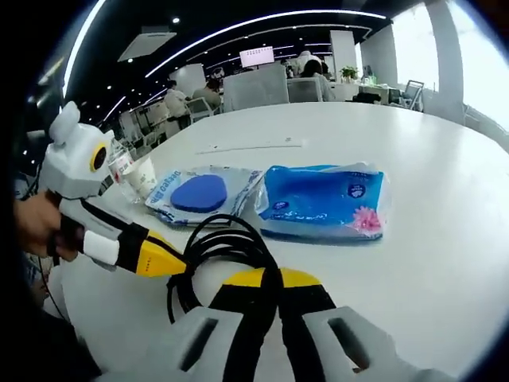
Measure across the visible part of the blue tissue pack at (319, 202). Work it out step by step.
Real size ≈ 8.2 cm
Edges: (319, 165), (319, 239)
Apparent size = 239 − 165 = 74 px
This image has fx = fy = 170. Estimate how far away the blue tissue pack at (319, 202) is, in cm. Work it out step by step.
Depth = focal length × real size / apparent size = 170 × 8.2 / 74 = 18.8 cm
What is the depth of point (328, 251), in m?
0.16
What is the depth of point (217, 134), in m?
0.58
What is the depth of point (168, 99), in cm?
233.8
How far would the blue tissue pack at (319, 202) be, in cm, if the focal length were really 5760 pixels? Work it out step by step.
Depth = focal length × real size / apparent size = 5760 × 8.2 / 74 = 638.3 cm
